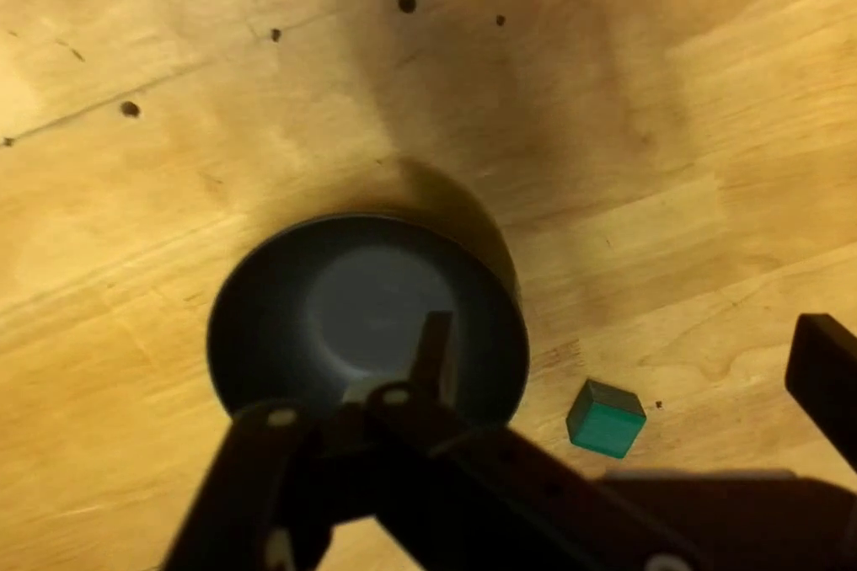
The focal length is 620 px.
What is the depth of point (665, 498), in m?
0.09
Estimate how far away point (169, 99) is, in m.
0.33
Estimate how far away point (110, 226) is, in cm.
35.0
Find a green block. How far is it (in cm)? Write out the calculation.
Position in the image: (607, 418)
Endpoints: (571, 408), (639, 431)
Size in the image = √((639 - 571)² + (431 - 408)²) = 72 px
Physical size ≈ 4.6 cm
Distance = focal length · physical size / size in the image = 620 · 4.6 / 72 = 39.6 cm
